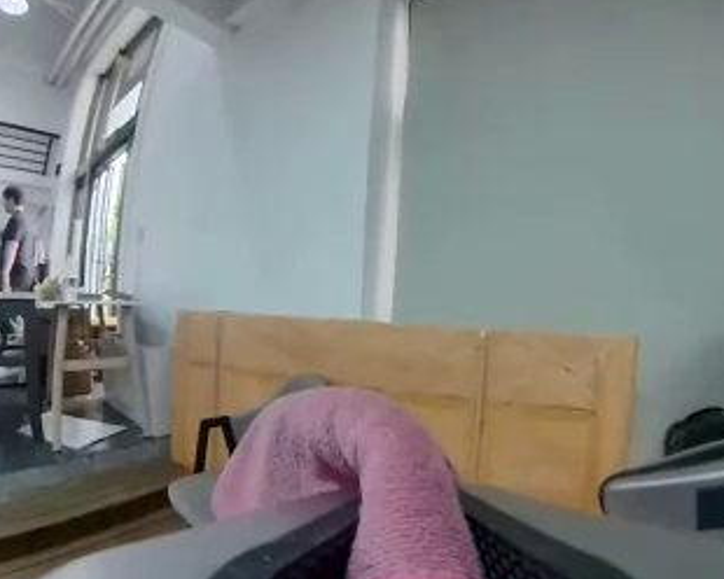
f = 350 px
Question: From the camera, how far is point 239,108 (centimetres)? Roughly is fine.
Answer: 181cm.

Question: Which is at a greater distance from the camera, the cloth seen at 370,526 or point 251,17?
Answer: Point 251,17.

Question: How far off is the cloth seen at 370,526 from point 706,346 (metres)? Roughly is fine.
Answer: 1.27m.

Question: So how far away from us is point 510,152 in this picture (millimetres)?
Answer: 1154mm.

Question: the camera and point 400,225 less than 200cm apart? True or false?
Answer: True.

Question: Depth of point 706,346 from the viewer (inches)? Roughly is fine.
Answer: 31in.

